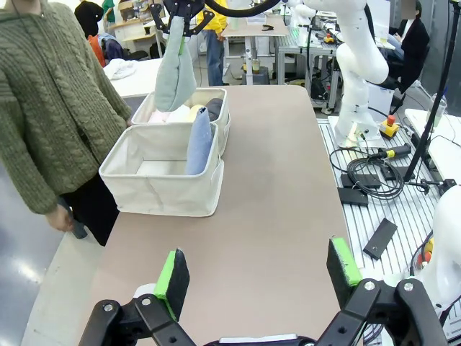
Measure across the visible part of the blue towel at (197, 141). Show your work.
Actual span ≈ 5.5 cm
Endpoints: (189, 140), (211, 144)
Span in pixels = √((211 - 189)² + (144 - 140)²) = 22 px
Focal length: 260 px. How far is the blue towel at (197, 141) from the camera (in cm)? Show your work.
Distance from the camera = focal length × actual span / span in pixels = 260 × 5.5 / 22 = 65.0 cm
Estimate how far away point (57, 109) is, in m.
0.603
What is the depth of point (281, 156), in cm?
79.4
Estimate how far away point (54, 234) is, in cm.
169.8
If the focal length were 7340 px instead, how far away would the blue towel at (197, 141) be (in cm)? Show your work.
Distance from the camera = focal length × actual span / span in pixels = 7340 × 5.5 / 22 = 1835.0 cm
